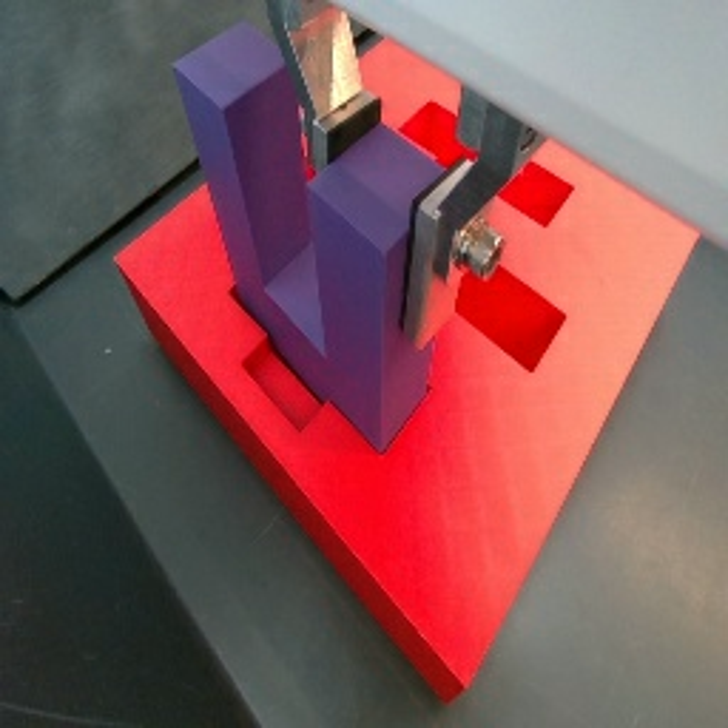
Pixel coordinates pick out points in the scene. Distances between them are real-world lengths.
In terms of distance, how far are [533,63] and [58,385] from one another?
0.295 metres

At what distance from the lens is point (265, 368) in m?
0.219

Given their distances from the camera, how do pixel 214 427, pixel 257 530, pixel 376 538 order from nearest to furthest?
1. pixel 376 538
2. pixel 257 530
3. pixel 214 427

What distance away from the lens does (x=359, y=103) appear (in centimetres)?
13.3

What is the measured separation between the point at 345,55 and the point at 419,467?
0.115 metres

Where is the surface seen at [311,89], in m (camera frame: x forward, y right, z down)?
(0.124, -0.012, -0.058)

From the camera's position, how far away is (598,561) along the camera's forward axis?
0.214m

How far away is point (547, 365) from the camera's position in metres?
0.200

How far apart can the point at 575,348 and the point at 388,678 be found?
14.0cm

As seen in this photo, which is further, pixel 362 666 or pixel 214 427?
pixel 214 427

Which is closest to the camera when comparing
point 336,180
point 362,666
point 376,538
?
point 336,180

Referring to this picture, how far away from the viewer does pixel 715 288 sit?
285 millimetres

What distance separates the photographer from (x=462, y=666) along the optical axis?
0.149 m

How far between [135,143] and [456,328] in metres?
0.267

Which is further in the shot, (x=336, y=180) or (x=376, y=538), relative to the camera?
(x=376, y=538)

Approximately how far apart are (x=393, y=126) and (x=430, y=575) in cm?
21.0

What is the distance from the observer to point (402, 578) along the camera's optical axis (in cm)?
16.2

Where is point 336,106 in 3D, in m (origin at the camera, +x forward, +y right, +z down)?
(0.131, -0.005, -0.058)

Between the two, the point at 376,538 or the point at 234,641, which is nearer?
the point at 376,538

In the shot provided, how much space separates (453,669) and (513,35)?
0.141 meters

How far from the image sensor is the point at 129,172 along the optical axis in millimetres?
328

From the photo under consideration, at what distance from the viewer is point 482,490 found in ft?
0.576

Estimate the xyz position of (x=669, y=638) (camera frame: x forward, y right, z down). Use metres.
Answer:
(0.198, 0.141, 0.091)
